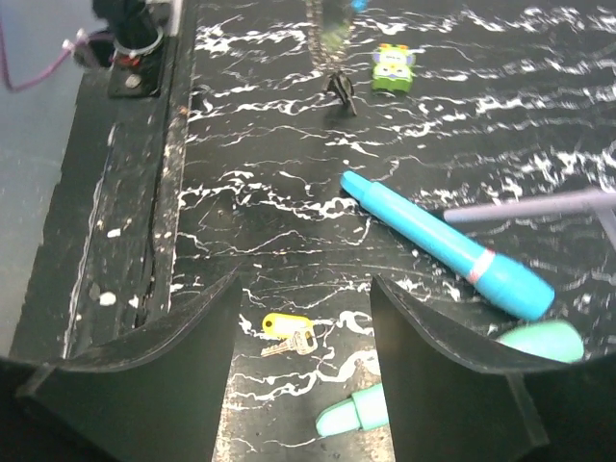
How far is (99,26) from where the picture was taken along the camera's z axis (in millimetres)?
574

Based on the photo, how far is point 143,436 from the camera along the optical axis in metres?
0.066

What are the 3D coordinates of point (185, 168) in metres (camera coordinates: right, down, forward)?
(-0.148, -0.079, 0.452)

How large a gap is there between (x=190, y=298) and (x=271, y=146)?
20.5cm

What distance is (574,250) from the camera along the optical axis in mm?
396

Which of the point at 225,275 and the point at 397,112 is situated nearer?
the point at 225,275

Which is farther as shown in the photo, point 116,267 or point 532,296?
point 116,267

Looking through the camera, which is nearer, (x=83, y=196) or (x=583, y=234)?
(x=583, y=234)

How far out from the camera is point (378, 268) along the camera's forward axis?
0.392m

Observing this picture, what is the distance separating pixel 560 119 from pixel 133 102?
0.558 m

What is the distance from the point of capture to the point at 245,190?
1.435 feet

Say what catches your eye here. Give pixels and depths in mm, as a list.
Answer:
- yellow key (288, 332): 362 mm

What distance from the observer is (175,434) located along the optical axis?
0.080m

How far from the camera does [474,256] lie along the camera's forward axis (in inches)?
14.00

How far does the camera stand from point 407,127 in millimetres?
473

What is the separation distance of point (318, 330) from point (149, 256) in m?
0.199

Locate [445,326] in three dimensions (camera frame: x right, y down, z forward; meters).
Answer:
(0.034, 0.023, 0.093)

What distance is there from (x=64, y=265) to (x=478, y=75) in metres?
0.565
